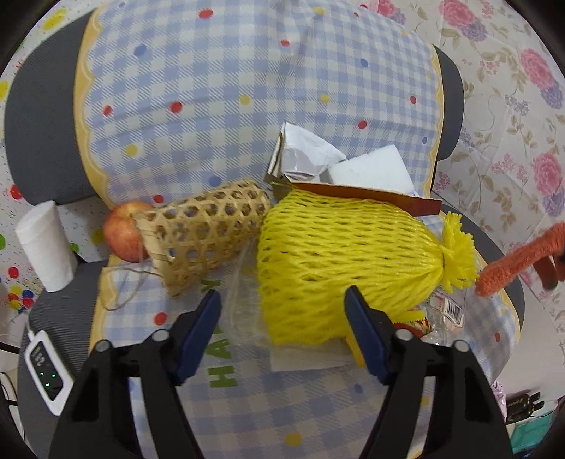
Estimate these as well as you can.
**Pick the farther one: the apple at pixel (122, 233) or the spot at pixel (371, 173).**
the spot at pixel (371, 173)

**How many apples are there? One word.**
One

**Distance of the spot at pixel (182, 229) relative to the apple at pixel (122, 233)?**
approximately 10.3 cm

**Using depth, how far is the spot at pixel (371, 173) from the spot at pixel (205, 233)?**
approximately 20.8 cm

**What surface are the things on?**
They are on a table covered with a blue and white checked cloth with colourful dots and a yellow border.

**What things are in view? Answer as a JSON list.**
["yellow cloth", "apple", "white cylinder", "tan woven item", "white device with black buttons", "crumpled white item", "checked tablecloth", "black gripper fingers"]

